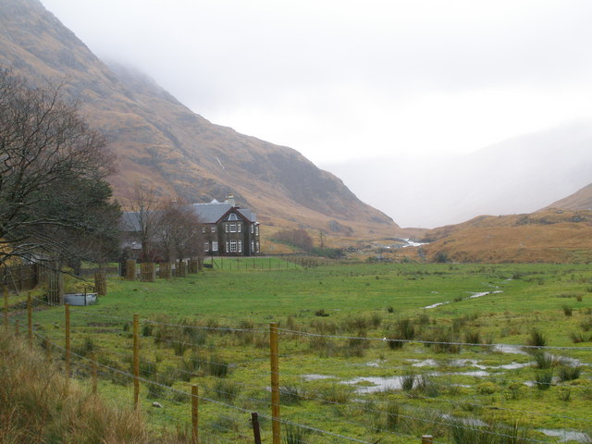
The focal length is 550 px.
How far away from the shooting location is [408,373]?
11.0 m

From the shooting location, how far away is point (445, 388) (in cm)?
1009

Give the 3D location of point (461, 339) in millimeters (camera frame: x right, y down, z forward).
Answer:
(4548, 3223, 15070)

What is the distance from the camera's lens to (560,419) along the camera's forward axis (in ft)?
26.9

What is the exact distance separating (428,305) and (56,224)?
18153 mm

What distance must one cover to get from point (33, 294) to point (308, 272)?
40.1 m

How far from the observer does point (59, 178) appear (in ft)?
57.4

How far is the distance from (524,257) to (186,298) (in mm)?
62015

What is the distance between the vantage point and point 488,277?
48406mm

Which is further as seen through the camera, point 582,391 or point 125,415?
point 582,391

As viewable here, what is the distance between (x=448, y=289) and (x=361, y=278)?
42.3 feet

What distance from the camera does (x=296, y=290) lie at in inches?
1497

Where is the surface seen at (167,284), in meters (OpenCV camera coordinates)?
(-10.06, 4.90, 42.97)

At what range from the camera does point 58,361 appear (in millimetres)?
12469

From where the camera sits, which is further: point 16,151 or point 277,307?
point 277,307

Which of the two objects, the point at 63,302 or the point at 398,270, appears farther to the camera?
the point at 398,270

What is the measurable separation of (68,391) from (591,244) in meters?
84.8

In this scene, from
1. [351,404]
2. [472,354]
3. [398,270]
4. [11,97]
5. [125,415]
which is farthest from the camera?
[398,270]

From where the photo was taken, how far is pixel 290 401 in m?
9.89

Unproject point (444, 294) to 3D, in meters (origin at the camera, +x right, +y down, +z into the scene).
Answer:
(9.11, 4.45, 33.56)

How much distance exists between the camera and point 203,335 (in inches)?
671

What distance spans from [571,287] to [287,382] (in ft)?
85.7

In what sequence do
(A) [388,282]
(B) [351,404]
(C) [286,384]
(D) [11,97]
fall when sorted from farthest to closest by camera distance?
(A) [388,282] > (D) [11,97] > (C) [286,384] > (B) [351,404]
